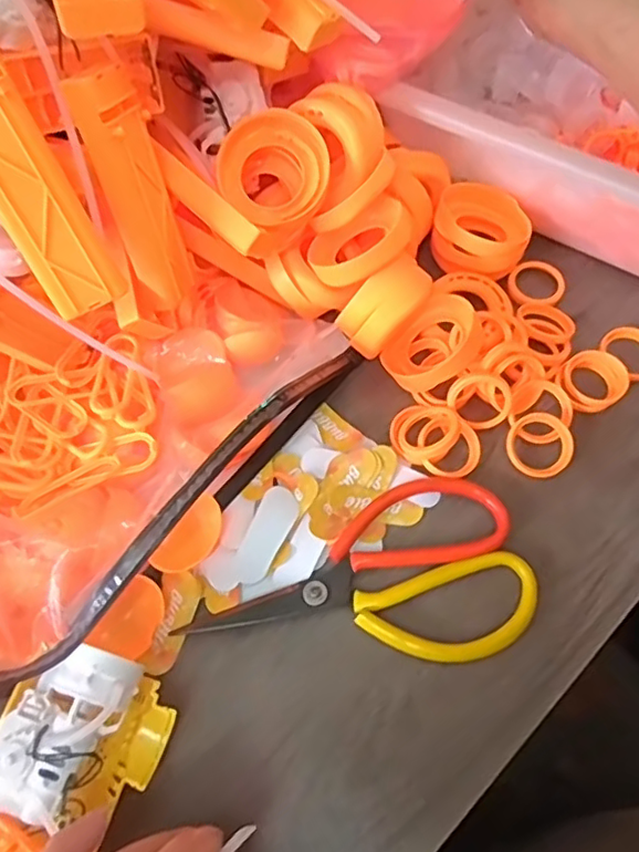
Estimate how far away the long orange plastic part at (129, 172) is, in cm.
30.1
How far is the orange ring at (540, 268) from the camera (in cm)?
39.9
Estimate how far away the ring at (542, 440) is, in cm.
34.6
